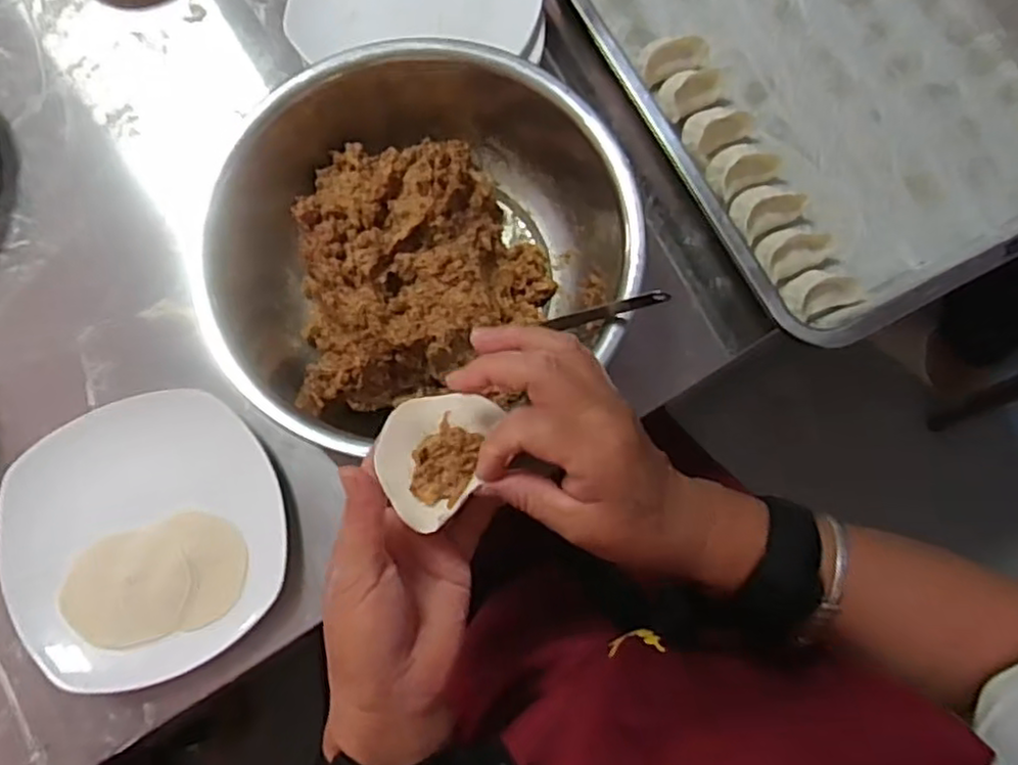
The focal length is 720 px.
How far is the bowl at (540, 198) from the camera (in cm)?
50.1
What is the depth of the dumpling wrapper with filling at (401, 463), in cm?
36.6
